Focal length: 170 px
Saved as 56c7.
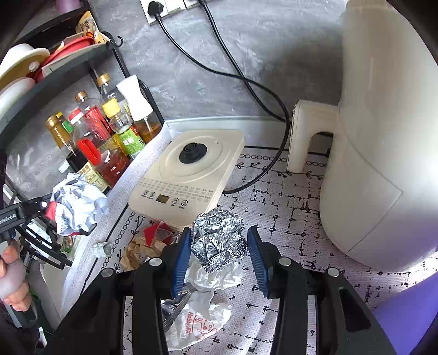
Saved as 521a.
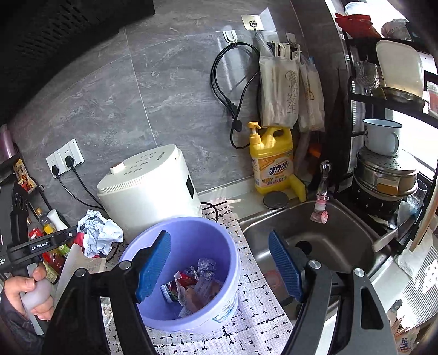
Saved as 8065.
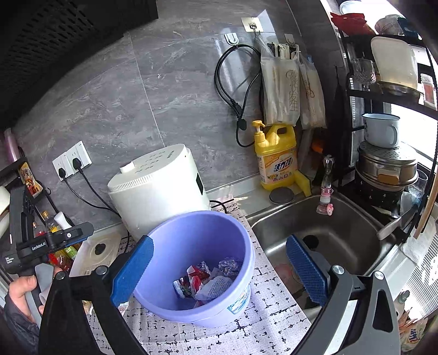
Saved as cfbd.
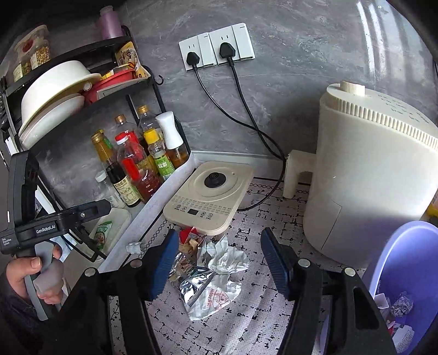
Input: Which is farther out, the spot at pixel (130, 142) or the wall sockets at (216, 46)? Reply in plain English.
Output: The spot at pixel (130, 142), by depth.
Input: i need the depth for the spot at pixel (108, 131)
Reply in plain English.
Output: Roughly 45.3 cm.
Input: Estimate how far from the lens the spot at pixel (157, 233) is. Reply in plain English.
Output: The spot at pixel (157, 233) sits about 38.0 cm away.
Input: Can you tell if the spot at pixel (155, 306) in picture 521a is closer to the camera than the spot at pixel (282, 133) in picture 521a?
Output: yes
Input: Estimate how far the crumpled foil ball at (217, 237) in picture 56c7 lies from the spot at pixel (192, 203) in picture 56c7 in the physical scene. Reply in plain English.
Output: Around 12.2 cm.
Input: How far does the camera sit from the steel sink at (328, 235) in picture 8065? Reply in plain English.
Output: Maybe 48.4 cm.
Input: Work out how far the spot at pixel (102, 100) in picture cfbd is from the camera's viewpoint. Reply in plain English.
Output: Roughly 27.0 cm.
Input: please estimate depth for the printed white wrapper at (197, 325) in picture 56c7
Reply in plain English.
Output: Roughly 14.4 cm.
